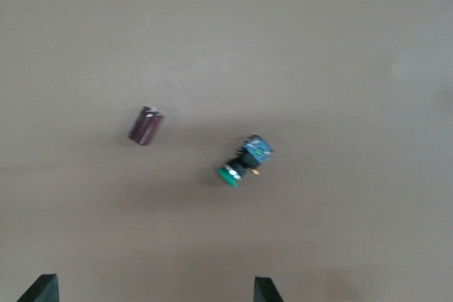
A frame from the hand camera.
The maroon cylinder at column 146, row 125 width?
I'd put it at 3.2 cm.
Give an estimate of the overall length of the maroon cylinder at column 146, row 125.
Looks like 5.3 cm.
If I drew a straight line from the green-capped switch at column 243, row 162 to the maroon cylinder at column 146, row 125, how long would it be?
Somewhere around 14.9 cm.
